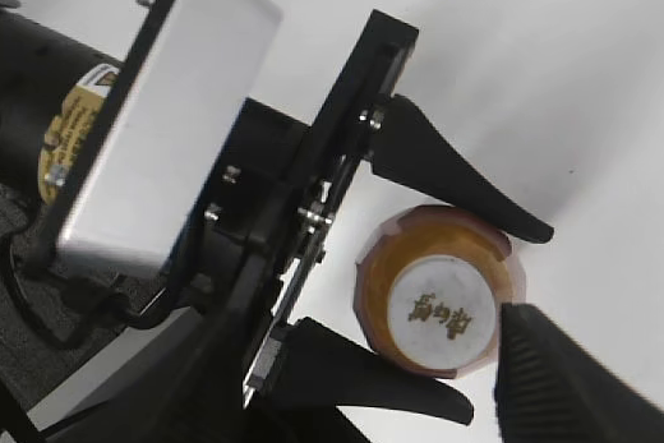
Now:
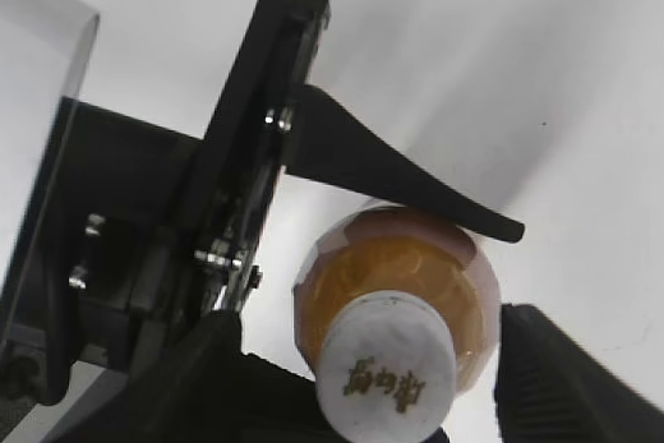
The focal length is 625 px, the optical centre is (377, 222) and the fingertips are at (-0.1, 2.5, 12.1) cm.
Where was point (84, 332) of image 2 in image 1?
[201, 260]
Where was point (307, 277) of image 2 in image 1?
[370, 251]
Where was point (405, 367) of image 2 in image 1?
[458, 305]
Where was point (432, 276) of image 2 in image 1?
[477, 255]
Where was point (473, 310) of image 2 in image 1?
[504, 289]
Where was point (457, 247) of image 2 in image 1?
[497, 241]
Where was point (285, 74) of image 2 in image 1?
[376, 87]
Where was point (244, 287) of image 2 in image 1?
[317, 254]
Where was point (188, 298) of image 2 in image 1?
[280, 250]
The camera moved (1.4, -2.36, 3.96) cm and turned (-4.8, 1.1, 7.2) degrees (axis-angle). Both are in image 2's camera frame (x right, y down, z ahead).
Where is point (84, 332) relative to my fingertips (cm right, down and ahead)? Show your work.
Same point in image 1: (201, 260)
Lens distortion: small
With the camera's turn undone = (201, 260) rotated by (4.8, -1.1, -7.2) degrees = (191, 230)
Disparity in x = 191 − 84 = 107 px
Pixels from centre = 191 − 377 = -186 px
Depth = (focal length × move right − pixels from centre × move ahead) / disparity = (625 × 1.4 − (-186) × 3.96) / 107 = (875 − (-736.56)) / 107 = 1611.56 / 107 = 15.1 cm
Right of the camera = (x − centre x) × depth / focal length = (84 − 377) × 15.1 / 625 = -7.1 cm
Down from the camera = (y − centre y) × depth / focal length = (332 − 222) × 15.1 / 625 = 2.7 cm
From the fingertips = (right, down, depth) − fingertips = (-7.1, 2.7, 15.1) − (-0.1, 2.5, 12.1) = (-7.0, 0.2, 3.0) cm
Between the fingers? no
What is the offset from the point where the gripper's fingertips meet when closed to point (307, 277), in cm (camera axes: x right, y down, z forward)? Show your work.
Same point in image 1: (370, 251)
Lens distortion: small
With the camera's turn undone = (370, 251) rotated by (4.8, -1.1, -7.2) degrees = (358, 200)
Disparity in y = 200 − 277 = -77 px
Pixels from centre = 200 − 222 = -22 px
Depth = (focal length × move down − pixels from centre × move ahead) / disparity = (625 × (-2.36) − (-22) × 3.96) / (-77) = (-1475 − (-87.12)) / (-77) = -1387.88 / (-77) = 18.0 cm
Right of the camera = (x − centre x) × depth / focal length = (307 − 377) × 18.0 / 625 = -2.0 cm
Down from the camera = (y − centre y) × depth / focal length = (277 − 222) × 18.0 / 625 = 1.6 cm
From the fingertips = (right, down, depth) − fingertips = (-2.0, 1.6, 18.0) − (-0.1, 2.5, 12.1) = (-1.9, -0.9, 5.9) cm
Between the fingers? no
